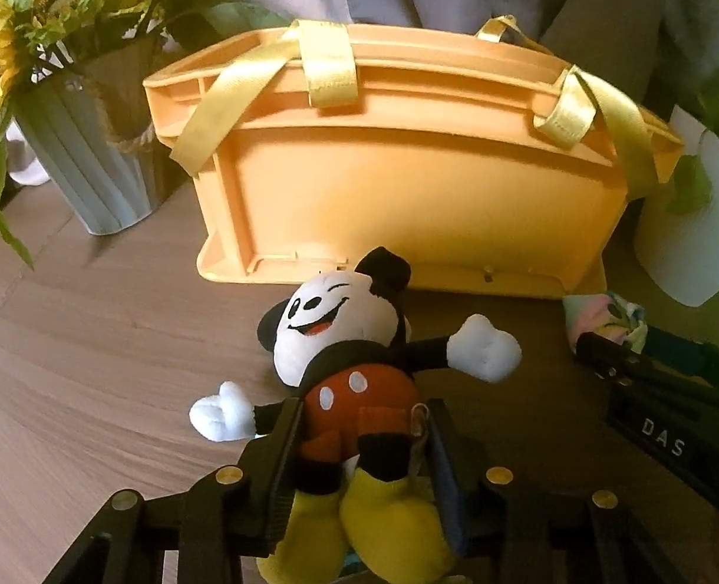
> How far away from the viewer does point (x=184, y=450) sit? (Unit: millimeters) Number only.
158
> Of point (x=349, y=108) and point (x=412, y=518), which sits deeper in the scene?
point (x=349, y=108)
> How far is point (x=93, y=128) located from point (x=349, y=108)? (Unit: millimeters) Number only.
205
